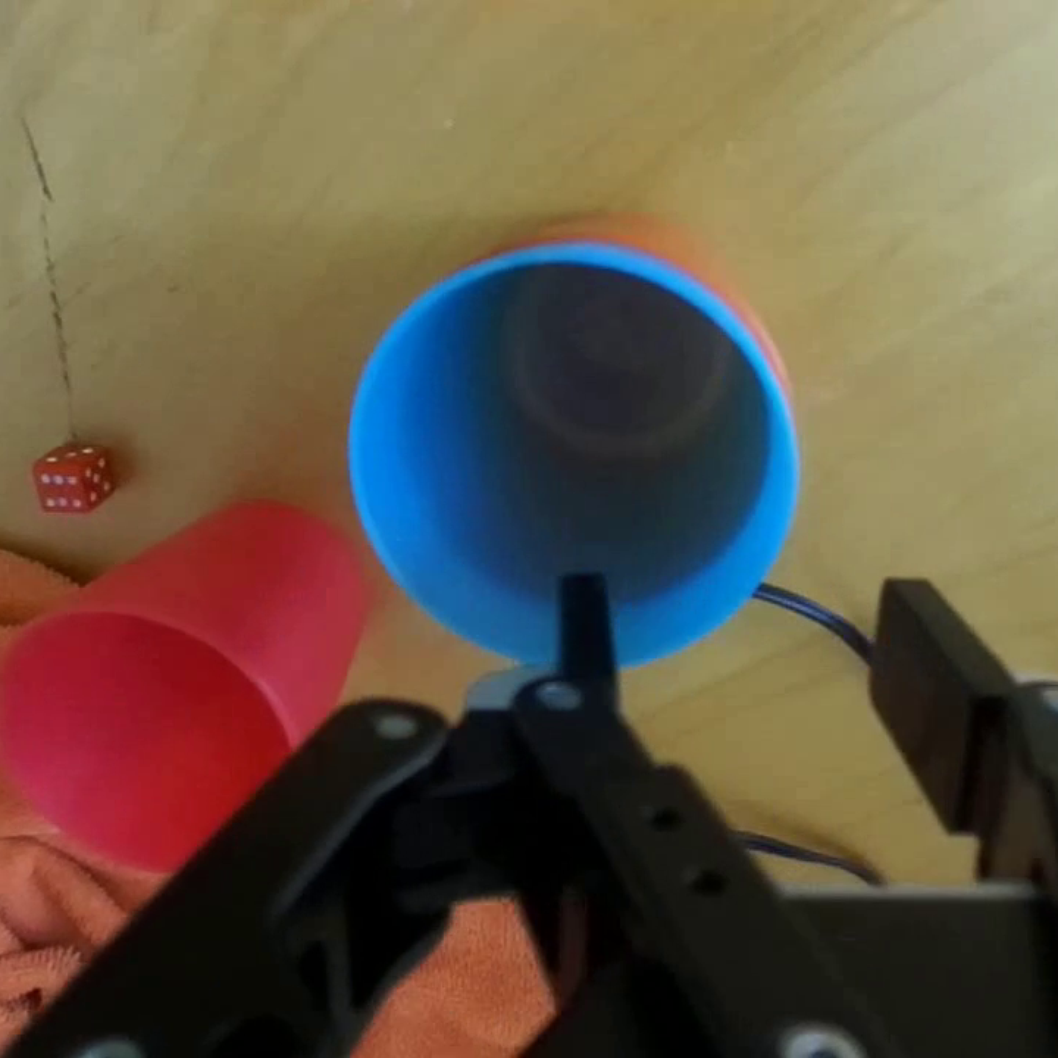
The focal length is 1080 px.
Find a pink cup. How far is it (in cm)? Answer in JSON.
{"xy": [168, 681], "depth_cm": 30.2}
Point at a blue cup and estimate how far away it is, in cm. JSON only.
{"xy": [573, 443], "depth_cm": 26.8}
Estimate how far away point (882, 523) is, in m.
0.288
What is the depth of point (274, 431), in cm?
30.4
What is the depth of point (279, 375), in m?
0.296
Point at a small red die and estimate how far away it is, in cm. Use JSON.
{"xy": [77, 468], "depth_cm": 30.4}
